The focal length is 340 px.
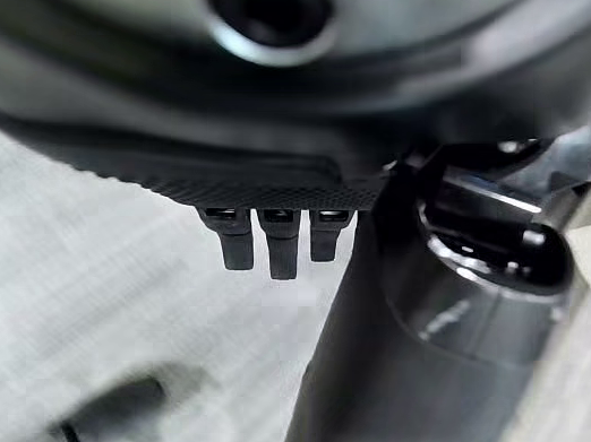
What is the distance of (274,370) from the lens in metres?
0.63

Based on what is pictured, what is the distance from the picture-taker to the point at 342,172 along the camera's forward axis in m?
0.07

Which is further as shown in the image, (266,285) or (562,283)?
(266,285)

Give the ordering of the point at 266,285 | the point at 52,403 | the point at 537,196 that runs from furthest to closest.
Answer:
the point at 266,285 > the point at 52,403 > the point at 537,196

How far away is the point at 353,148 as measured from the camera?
65 mm

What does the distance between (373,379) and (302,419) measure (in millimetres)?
34

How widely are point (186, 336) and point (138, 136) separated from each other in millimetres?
587

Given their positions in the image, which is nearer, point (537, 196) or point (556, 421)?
point (537, 196)

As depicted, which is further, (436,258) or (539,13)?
(436,258)

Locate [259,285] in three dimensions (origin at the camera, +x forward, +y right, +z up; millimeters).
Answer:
(650, -66, -122)

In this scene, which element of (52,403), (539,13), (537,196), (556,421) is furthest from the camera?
(556,421)

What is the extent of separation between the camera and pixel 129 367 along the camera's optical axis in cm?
55.2

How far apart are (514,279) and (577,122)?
31 mm

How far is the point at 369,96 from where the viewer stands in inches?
2.23

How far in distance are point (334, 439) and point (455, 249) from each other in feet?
0.21

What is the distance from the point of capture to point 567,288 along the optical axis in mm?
61

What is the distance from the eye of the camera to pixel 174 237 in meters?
0.62

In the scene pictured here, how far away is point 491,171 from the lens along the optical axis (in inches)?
2.66

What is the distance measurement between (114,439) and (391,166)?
63.3cm

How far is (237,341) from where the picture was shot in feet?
2.02

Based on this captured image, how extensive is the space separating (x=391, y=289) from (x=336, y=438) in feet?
0.15

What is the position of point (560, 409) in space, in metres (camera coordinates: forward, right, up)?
(0.901, 0.784, -0.558)

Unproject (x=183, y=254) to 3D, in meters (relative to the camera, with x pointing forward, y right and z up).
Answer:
(0.618, -0.191, -0.060)
